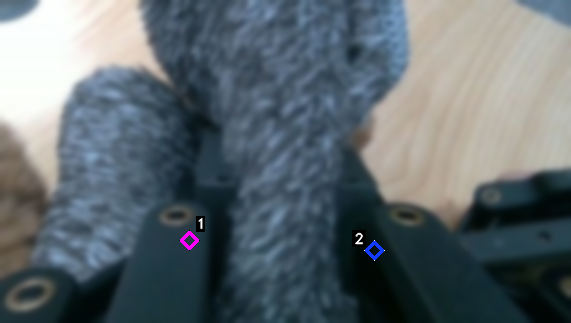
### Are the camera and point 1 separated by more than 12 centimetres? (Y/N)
N.

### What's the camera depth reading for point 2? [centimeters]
7.7 centimetres.

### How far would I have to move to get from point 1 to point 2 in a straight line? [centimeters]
3.4 centimetres.

